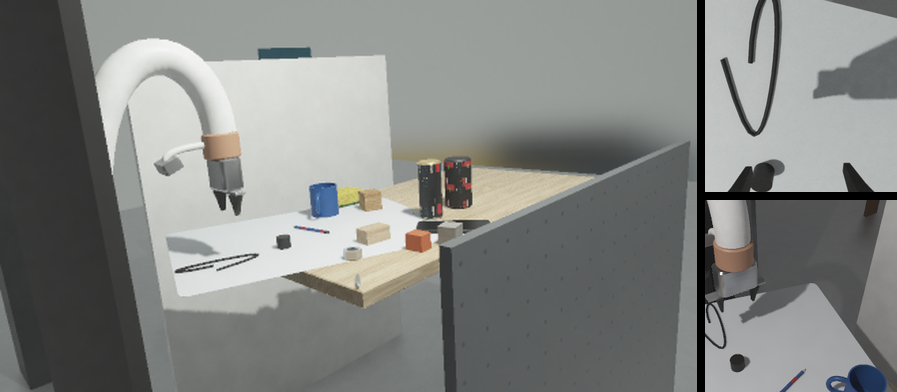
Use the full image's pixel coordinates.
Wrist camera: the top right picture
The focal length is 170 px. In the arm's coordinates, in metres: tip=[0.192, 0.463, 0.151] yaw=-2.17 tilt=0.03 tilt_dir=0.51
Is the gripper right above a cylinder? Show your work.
Cylinder: pixel (763, 177)
Spot straight below the gripper: (797, 115)
Offset right in the image ≈ -0.046 m
Offset up in the image ≈ -0.074 m
Image right, in the arm's axes = (cos(yaw), sin(yaw)) = (cos(-2.17), sin(-2.17)) = (-0.564, -0.826)
Image up, in the arm's axes = (-sin(yaw), cos(yaw)) = (0.826, -0.564)
Move = offset right × image right + offset up × image up = -0.046 × (-0.564, -0.826) + (-0.074) × (0.826, -0.564) = (-0.035, 0.080) m
Target = tip + move = (0.192, 0.463) + (-0.035, 0.080) = (0.157, 0.543) m
Length of the move = √((-0.035)² + 0.080²) = 0.087 m
Lined up (within 0.02 m)? 0.087 ≥ 0.02, so no
